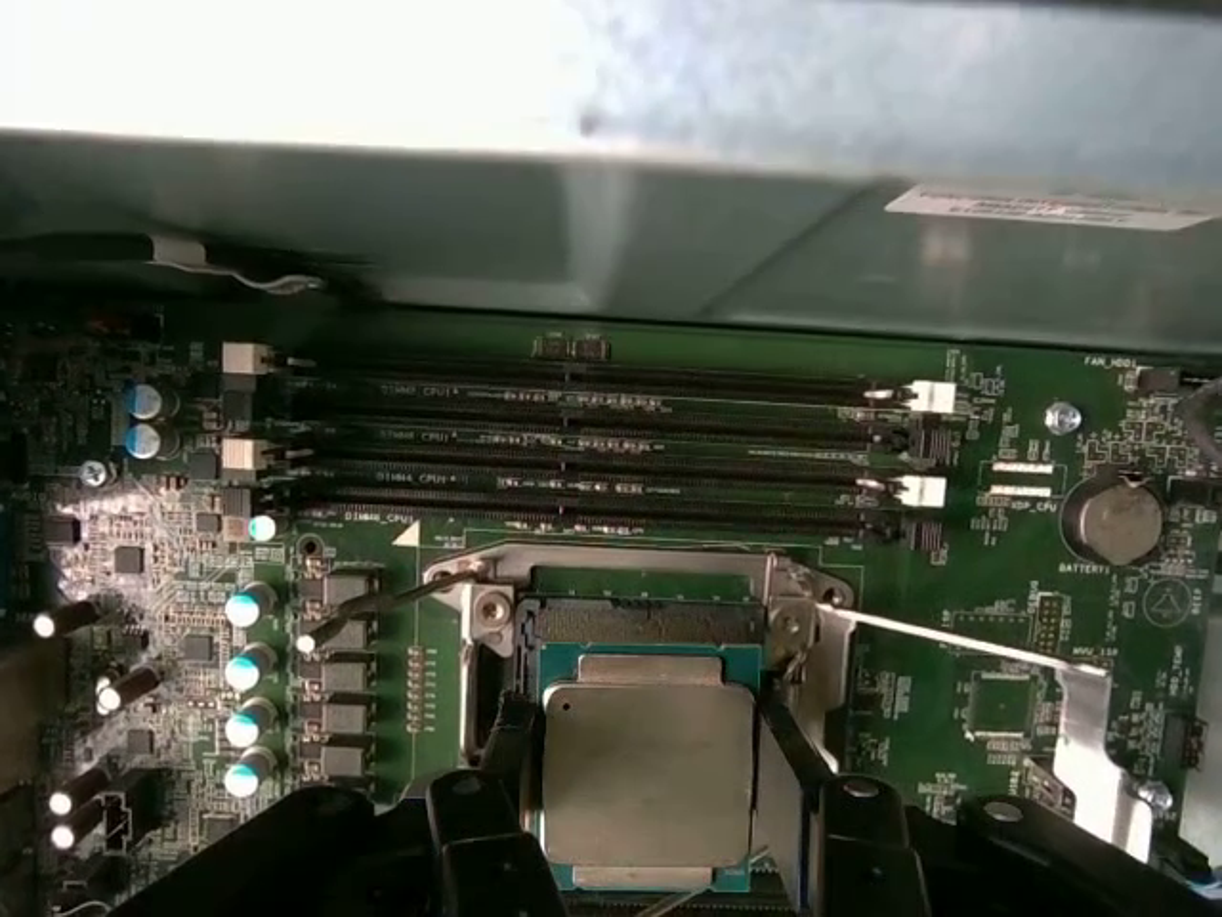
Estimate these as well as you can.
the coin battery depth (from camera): 17.9 cm
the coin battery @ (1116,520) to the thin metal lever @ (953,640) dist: 4.8 cm
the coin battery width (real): 2.3 cm
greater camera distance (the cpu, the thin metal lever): The thin metal lever
